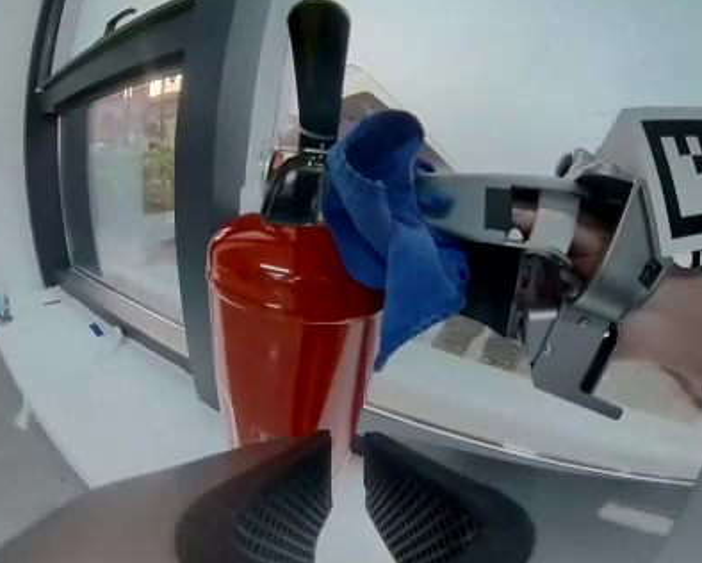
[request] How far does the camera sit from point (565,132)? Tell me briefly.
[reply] Point (565,132) sits about 0.261 m away.
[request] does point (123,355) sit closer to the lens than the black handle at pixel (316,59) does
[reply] no
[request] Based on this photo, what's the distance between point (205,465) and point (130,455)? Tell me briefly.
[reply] Somewhere around 0.476 m.
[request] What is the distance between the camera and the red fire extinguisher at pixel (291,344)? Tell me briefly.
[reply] About 0.132 m from the camera.
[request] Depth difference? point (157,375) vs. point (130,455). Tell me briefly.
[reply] Around 0.171 m deeper.
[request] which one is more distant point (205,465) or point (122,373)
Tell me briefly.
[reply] It's point (122,373).
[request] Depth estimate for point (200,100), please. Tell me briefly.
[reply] 0.269 m or so.
